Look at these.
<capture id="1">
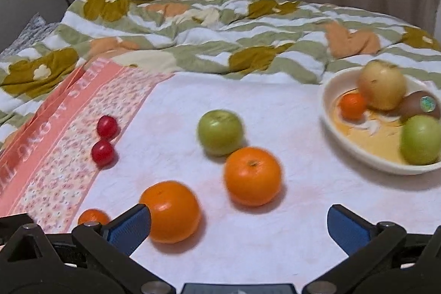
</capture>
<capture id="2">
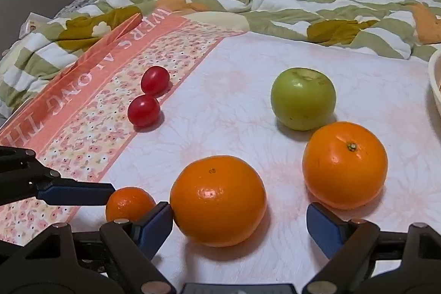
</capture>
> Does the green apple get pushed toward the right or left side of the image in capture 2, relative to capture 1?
Right.
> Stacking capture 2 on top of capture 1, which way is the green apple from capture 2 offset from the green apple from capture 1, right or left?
Right.
